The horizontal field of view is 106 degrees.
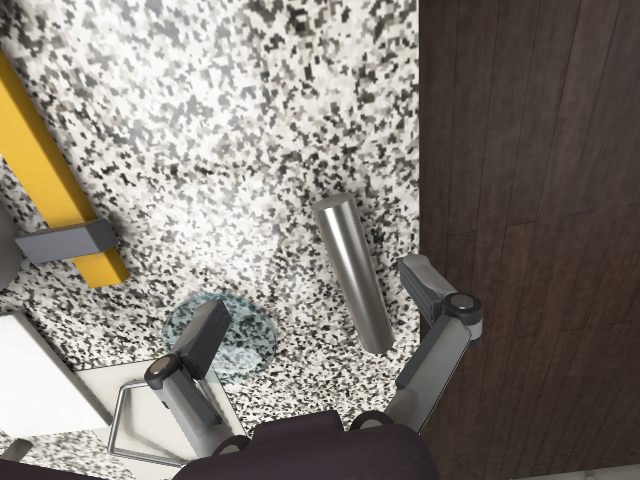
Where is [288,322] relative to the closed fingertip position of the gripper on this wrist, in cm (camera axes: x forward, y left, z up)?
(14.0, 3.0, -6.6)

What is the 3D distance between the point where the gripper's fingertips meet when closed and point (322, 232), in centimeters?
7.7

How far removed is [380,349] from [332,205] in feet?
0.505

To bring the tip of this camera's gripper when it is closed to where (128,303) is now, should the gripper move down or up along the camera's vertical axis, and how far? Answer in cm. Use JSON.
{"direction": "down", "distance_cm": 4.0}

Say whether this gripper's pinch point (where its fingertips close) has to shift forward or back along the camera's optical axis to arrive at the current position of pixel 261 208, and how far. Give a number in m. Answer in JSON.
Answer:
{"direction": "forward", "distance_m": 0.088}

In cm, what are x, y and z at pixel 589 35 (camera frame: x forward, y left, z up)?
(86.7, -97.1, 73.6)

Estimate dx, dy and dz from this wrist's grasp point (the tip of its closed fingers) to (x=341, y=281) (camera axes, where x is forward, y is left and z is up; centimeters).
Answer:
(8.7, -2.4, -1.1)

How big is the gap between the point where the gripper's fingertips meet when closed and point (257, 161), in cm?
12.5

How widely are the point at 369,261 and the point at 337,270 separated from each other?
0.094ft

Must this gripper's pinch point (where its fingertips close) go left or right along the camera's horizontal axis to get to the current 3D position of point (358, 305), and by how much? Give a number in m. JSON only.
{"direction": "right", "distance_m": 0.039}

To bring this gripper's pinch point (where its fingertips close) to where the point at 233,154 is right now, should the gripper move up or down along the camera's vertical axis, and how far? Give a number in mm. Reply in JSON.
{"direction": "up", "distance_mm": 96}

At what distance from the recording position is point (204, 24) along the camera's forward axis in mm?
163

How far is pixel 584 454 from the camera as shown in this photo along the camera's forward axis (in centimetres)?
200.5

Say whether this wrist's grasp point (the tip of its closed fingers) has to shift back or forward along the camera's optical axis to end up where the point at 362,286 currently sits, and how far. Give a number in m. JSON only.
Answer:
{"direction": "forward", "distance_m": 0.082}

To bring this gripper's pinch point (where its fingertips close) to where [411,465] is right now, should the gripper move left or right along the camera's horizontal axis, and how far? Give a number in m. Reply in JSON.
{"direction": "right", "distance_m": 0.020}

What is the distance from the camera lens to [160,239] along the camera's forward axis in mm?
223

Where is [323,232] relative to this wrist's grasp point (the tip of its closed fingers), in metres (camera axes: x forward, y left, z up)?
(0.068, -0.007, 0.032)

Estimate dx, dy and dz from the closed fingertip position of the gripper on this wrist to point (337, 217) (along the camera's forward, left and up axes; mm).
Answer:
(55, -18, 43)

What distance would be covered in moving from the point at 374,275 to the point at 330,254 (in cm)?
4.5

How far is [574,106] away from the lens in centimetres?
95.7
